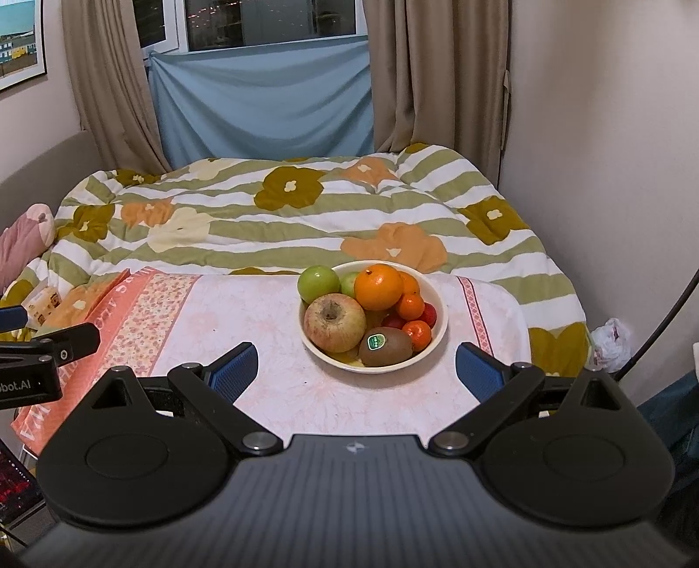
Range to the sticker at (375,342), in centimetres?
Roughly 36.4 centimetres.
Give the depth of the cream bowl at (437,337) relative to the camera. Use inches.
14.9 inches or so.
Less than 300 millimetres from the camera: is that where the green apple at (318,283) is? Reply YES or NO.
NO
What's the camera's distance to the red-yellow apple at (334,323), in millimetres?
The red-yellow apple at (334,323) sits about 366 millimetres away.
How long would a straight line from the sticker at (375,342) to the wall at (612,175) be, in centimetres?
It comes to 87.5 centimetres.
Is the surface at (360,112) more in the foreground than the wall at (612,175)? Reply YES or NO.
NO
